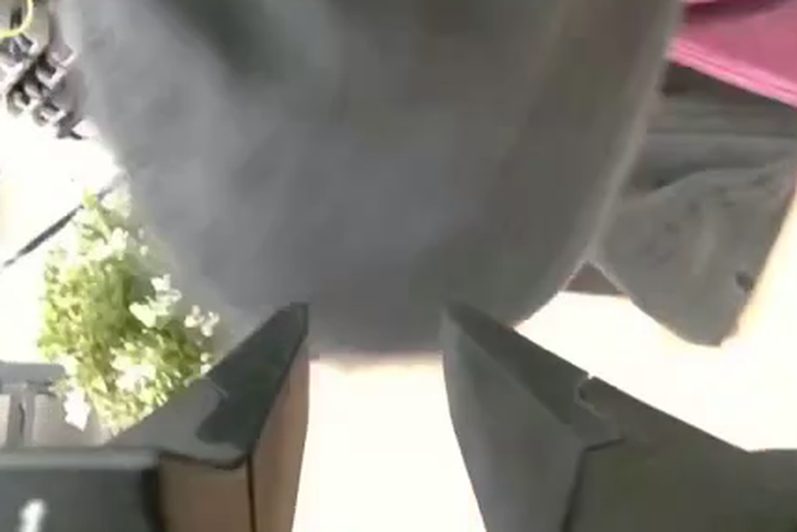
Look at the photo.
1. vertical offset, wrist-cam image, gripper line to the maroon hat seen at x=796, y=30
48 millimeters up
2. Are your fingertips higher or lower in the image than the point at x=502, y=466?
higher
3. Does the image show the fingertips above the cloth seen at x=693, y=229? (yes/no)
no
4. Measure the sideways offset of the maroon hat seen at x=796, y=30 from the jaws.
185 millimeters right
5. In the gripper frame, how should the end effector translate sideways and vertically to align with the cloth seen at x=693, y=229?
153 millimeters right; 35 millimeters down
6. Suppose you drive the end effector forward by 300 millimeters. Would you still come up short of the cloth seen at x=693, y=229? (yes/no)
no
